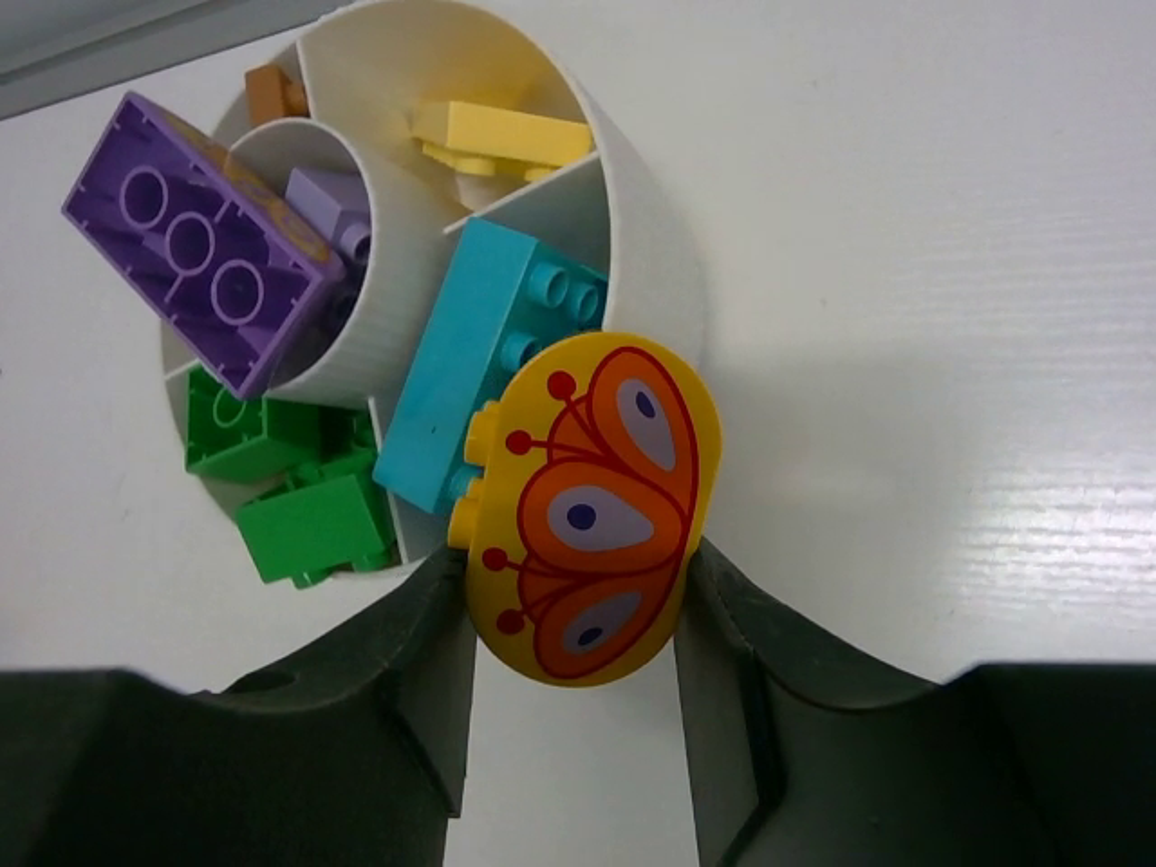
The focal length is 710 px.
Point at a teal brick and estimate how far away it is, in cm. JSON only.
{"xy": [474, 378], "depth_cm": 15.6}
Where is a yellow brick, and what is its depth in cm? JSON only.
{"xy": [497, 136], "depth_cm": 18.2}
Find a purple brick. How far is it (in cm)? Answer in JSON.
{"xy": [201, 237], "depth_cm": 15.1}
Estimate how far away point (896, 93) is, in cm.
21.6
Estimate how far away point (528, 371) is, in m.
0.119
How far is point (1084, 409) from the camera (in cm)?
19.0
